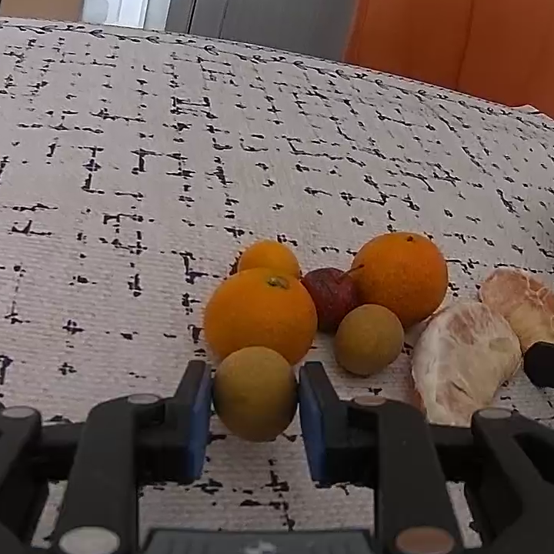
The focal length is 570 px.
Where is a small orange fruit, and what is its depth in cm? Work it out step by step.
Position in the image: (265, 308)
Edge pixels: (205, 309), (316, 319)
Size in pixels = √((316 − 205)² + (319 − 309)²) = 111 px
True size ≈ 3.8 cm
Distance from the camera = focal length × true size ÷ size in pixels = 570 × 3.8 ÷ 111 = 19.5 cm
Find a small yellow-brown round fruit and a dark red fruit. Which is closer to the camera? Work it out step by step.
Small yellow-brown round fruit: pixel (253, 384), depth ≈ 13.3 cm
Dark red fruit: pixel (334, 294), depth ≈ 21.9 cm
Comparison: 13.3 < 21.9
Answer: small yellow-brown round fruit
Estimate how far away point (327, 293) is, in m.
0.219
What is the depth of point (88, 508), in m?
0.066
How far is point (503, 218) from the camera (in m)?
0.346
